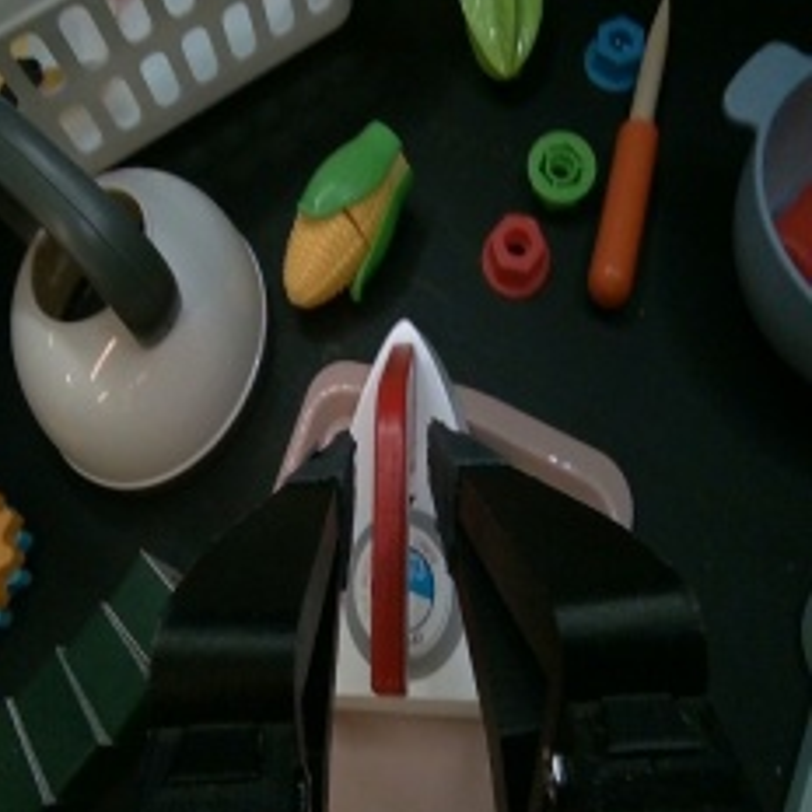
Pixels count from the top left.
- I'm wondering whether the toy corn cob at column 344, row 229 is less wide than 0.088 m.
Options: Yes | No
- Yes
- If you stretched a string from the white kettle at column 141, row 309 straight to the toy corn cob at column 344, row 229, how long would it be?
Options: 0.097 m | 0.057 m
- 0.097 m
